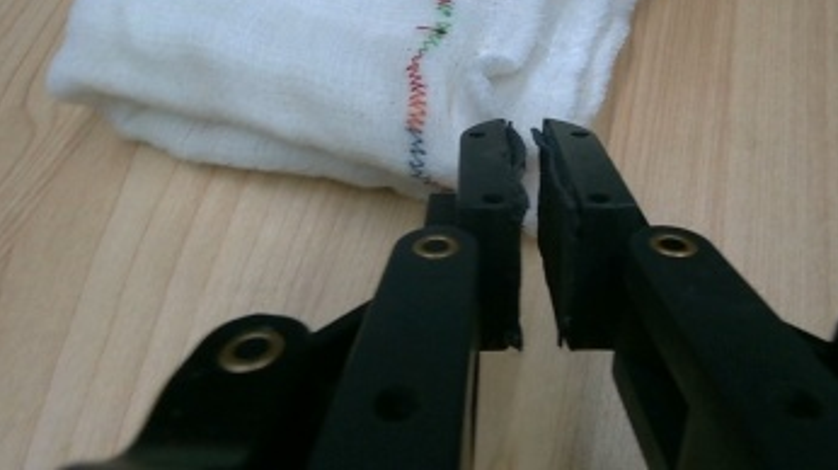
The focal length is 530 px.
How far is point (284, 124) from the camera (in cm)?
12.4
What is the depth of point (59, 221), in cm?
13.7
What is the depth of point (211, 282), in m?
0.130
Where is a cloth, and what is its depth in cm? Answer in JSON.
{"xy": [313, 25], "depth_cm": 12.6}
